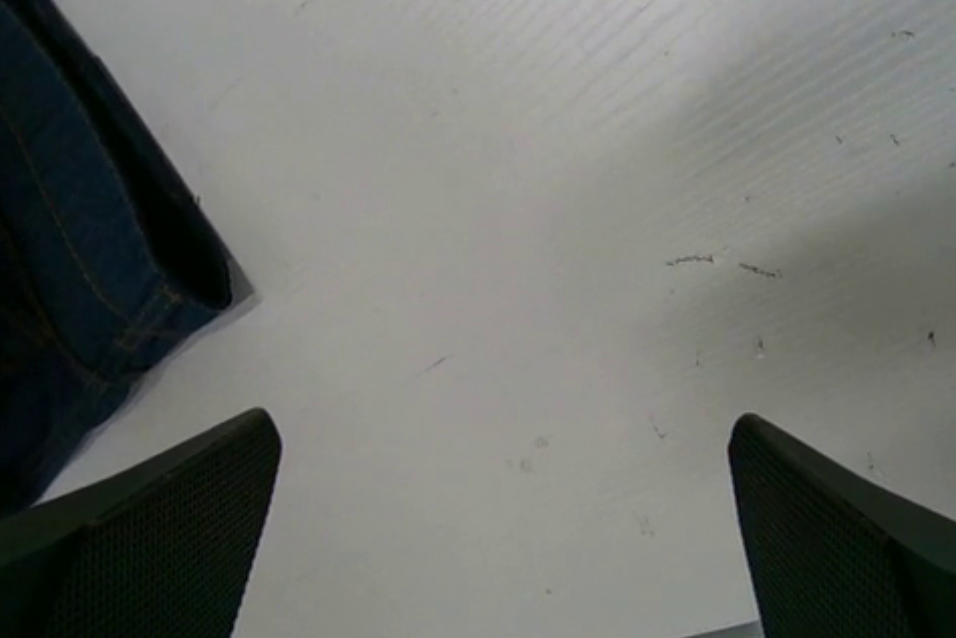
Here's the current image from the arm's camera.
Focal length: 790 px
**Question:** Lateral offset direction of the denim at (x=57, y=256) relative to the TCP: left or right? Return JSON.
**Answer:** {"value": "left"}

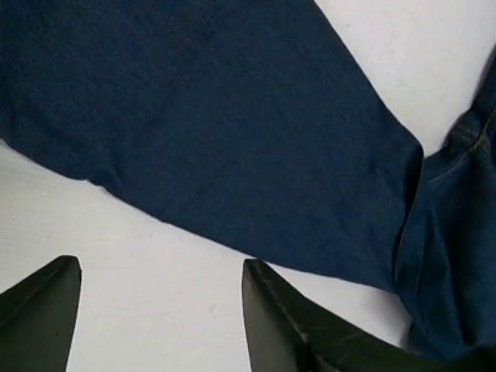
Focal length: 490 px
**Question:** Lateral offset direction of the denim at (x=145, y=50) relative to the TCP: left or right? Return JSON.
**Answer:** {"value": "left"}

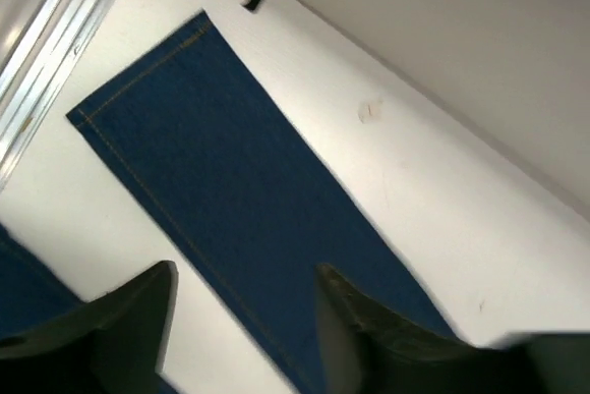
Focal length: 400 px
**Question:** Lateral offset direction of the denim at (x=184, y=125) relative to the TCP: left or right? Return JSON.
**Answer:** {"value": "left"}

